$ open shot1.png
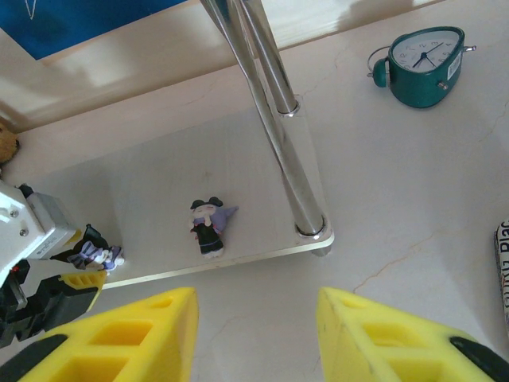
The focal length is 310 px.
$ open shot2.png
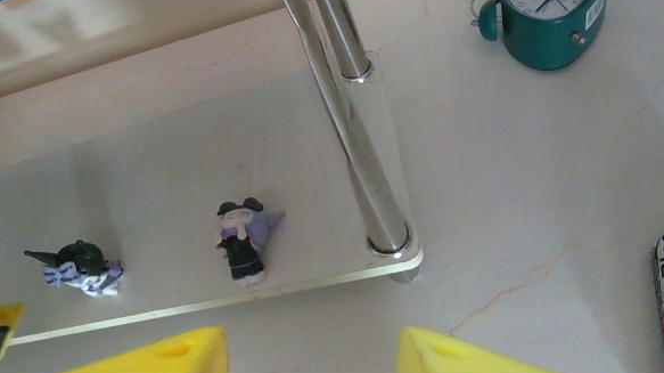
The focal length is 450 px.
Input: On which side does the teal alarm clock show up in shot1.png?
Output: right
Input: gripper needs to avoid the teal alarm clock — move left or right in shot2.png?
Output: left
